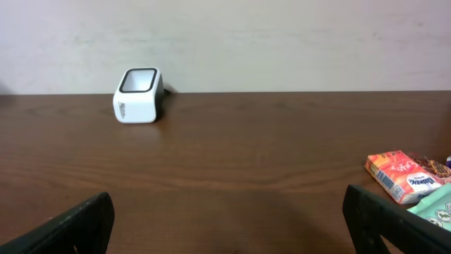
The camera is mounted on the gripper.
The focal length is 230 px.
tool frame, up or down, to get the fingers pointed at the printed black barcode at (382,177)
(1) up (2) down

2

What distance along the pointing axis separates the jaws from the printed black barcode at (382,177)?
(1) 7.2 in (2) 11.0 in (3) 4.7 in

1

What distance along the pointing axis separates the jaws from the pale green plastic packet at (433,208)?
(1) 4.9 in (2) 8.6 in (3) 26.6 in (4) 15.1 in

1

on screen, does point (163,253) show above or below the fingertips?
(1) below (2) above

1

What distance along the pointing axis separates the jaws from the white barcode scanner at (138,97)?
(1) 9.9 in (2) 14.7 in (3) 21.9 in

2

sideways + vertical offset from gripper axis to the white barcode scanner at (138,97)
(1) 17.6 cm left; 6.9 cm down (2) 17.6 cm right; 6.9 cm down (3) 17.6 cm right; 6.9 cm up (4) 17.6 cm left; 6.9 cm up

1

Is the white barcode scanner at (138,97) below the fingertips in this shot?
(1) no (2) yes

1

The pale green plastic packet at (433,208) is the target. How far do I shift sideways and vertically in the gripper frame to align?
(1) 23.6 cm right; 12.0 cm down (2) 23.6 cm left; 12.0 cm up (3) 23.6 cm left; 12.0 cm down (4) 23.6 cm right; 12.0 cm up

1

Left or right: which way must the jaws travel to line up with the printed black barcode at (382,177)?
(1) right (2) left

1

